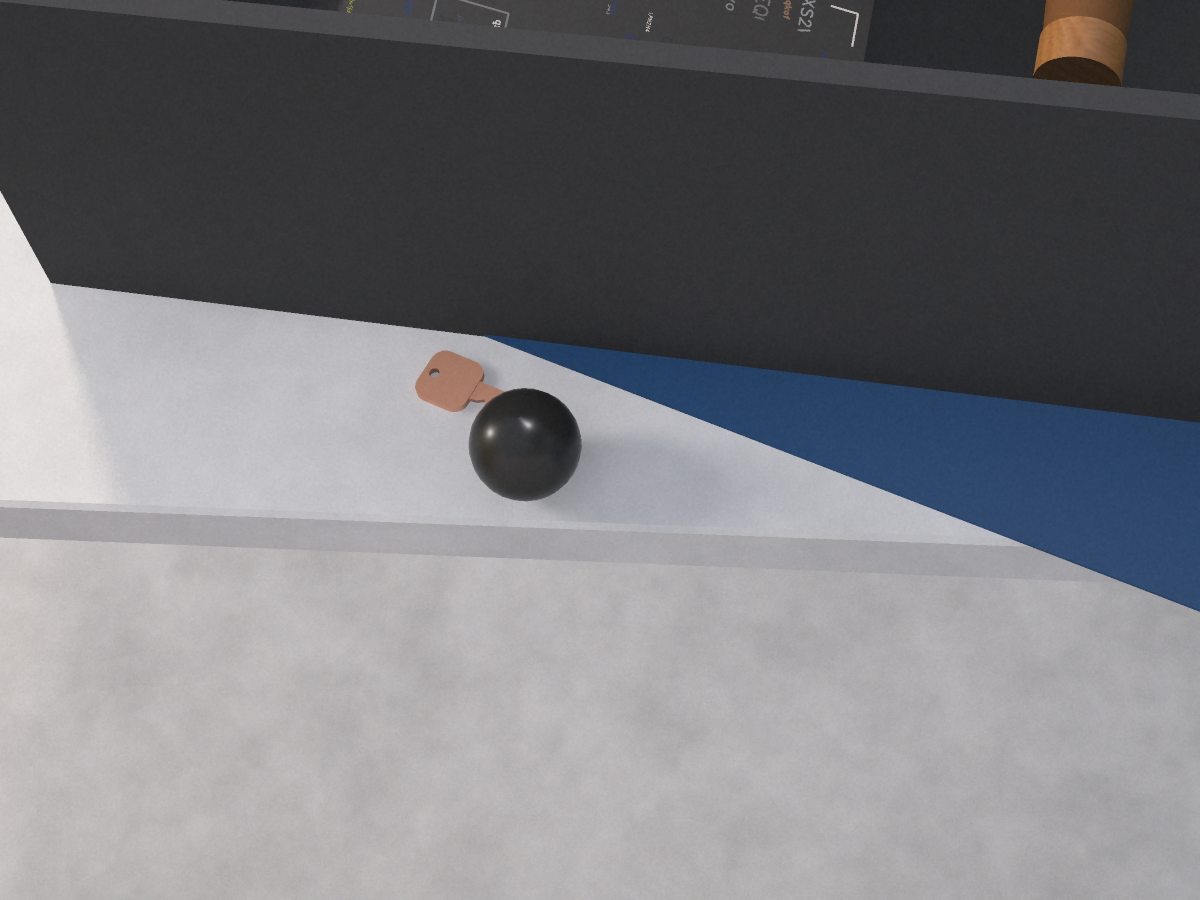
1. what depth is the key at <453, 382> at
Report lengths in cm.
approx. 88.6 cm
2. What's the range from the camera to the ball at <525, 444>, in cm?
approx. 82.9 cm
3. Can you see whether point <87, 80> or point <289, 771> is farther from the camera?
point <289, 771>
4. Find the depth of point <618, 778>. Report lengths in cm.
approx. 151.9 cm
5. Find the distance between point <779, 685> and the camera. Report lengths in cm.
approx. 153.9 cm
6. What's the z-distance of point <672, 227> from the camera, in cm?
approx. 81.0 cm
